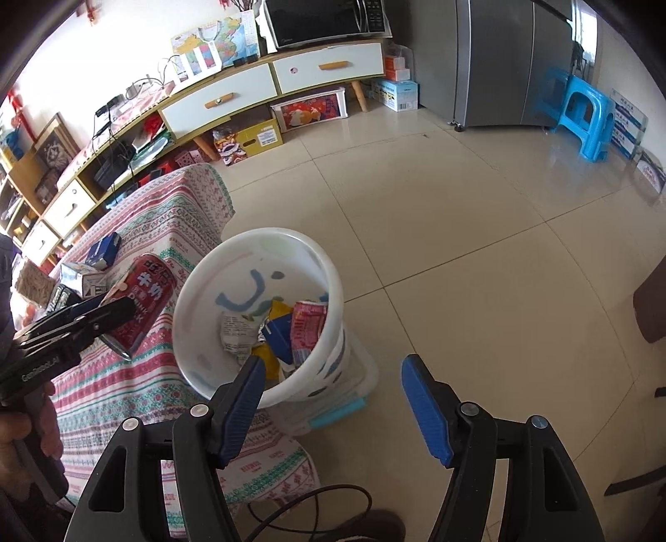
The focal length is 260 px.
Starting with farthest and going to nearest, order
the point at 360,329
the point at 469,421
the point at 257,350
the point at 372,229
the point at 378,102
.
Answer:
the point at 378,102 → the point at 372,229 → the point at 360,329 → the point at 257,350 → the point at 469,421

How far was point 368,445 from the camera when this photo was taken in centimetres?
40.9

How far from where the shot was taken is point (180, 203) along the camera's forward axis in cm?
34.2

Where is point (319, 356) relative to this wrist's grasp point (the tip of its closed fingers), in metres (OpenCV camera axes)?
(-0.013, 0.012, 0.065)

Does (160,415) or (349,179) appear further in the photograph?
(349,179)

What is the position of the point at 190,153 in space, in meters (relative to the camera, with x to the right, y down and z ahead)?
(-0.677, -0.655, 0.935)

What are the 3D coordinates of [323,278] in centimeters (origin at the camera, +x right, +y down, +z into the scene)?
(-1.2, -1.5, 27.1)

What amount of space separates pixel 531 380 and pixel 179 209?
73.8cm

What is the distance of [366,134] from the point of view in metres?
0.893

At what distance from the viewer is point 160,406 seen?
0.184 meters

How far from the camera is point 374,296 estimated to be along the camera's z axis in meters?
0.552

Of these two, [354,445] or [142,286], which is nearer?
[142,286]

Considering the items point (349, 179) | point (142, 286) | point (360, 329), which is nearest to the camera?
point (142, 286)

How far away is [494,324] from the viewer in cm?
47.7

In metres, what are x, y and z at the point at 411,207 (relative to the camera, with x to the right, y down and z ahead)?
(0.213, -0.240, 0.663)

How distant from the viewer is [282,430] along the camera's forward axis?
0.338 metres

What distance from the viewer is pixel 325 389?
344 millimetres

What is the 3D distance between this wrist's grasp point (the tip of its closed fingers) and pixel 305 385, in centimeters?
7.6

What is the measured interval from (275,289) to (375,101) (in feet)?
4.205

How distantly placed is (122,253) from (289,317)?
29.1 cm

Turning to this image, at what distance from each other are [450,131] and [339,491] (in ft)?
4.098

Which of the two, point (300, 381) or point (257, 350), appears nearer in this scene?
point (300, 381)

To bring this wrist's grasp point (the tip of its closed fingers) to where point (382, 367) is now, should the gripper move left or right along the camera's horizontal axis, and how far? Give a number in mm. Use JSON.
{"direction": "right", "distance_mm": 92}

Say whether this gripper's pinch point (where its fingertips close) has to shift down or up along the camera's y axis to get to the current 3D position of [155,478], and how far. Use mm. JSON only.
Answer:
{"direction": "down", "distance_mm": 20}

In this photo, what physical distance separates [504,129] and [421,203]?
0.822 m

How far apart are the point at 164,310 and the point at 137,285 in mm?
84

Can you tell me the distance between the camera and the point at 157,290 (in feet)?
0.578
